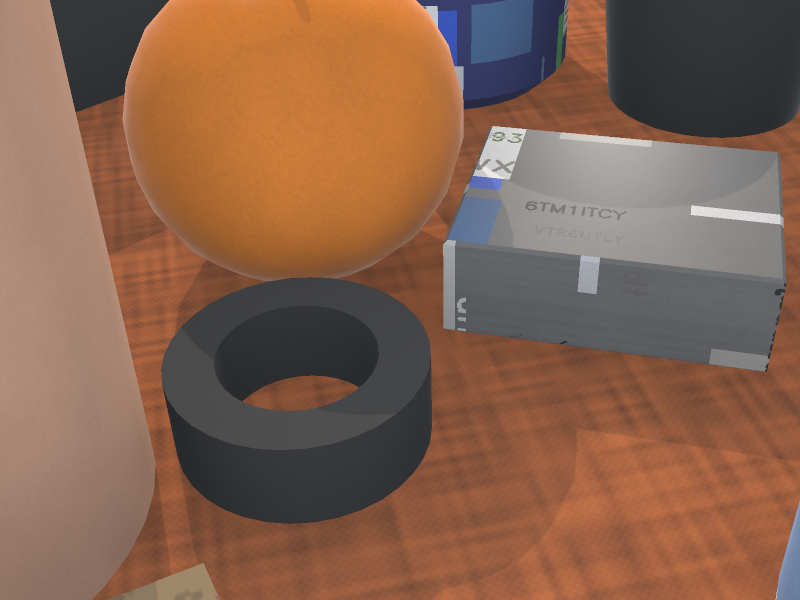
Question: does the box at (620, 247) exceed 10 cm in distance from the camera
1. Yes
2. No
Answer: 1.

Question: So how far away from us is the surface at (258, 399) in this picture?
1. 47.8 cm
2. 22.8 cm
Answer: 2.

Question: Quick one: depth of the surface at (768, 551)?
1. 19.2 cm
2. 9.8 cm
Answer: 1.

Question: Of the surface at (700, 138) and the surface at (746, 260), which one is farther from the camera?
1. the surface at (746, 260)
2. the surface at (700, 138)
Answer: 2.

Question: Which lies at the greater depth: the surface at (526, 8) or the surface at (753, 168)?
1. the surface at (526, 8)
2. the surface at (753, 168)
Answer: 1.

